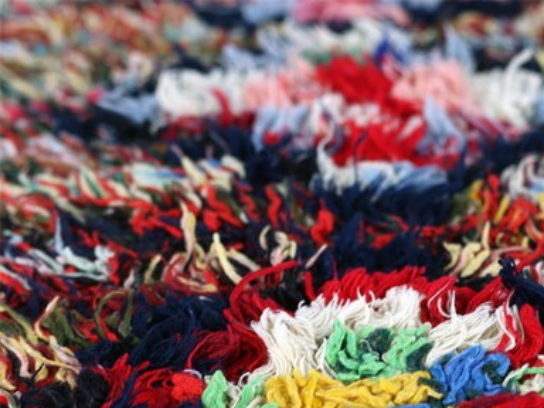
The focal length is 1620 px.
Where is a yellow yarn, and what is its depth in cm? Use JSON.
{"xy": [342, 395], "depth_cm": 69.9}
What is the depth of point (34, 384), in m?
0.726
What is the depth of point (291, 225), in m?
0.818
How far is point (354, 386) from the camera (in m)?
0.704
